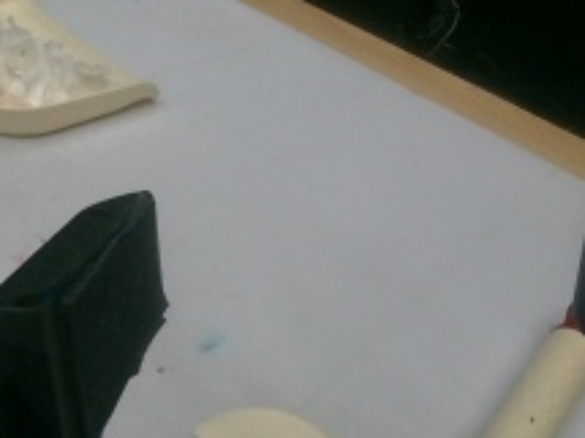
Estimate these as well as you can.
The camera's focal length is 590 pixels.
<question>Is point (x=129, y=240) located more distant from the camera compared to point (x=137, y=31)? True or false?</question>
<answer>False.</answer>
<question>Identify whichever of point (x=273, y=287) and point (x=153, y=278) lies farther from the camera.</question>
<answer>point (x=273, y=287)</answer>
<question>what depth is point (x=151, y=254) at
Give it in inches.</question>
<answer>3.7</answer>
<question>Tell me the distance from the viewpoint to point (x=523, y=330). Give it in inches.</question>
<answer>10.7</answer>
